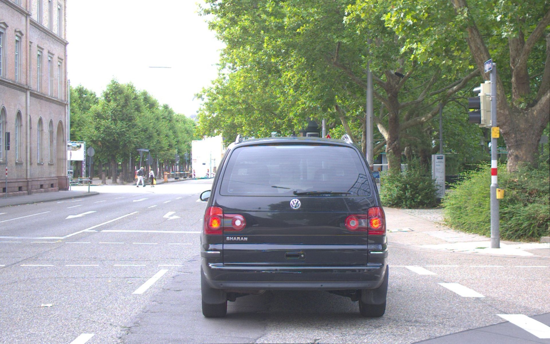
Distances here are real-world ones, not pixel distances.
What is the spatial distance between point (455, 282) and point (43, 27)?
161 feet

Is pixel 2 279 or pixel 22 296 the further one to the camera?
pixel 2 279

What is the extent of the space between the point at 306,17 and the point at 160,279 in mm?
24161

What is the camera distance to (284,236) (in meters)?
8.34

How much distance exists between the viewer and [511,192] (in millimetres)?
18450

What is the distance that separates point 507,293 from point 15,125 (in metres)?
42.4

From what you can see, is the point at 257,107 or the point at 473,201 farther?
the point at 257,107

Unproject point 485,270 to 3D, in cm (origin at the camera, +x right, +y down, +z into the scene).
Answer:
(321, 153, 1489)

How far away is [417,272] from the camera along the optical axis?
47.2ft

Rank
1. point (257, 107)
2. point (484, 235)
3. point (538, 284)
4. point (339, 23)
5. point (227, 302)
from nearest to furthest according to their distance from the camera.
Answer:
point (227, 302) → point (538, 284) → point (484, 235) → point (339, 23) → point (257, 107)

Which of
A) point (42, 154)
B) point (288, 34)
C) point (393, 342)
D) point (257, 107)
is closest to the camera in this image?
point (393, 342)

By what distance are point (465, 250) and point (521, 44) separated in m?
5.51

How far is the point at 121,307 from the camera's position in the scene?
10408 millimetres

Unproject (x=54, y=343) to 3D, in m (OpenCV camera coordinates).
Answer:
(-1.83, 1.46, 8.23)

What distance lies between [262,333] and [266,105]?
6235 cm

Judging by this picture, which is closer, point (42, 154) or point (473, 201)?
point (473, 201)

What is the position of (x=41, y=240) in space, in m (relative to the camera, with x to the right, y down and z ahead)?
(-4.79, 1.49, 20.30)

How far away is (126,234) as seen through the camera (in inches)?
881

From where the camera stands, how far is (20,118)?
5151 centimetres

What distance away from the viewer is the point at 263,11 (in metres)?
39.2

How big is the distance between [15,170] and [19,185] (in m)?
3.31

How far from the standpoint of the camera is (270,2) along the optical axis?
1525 inches

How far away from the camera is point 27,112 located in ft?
175
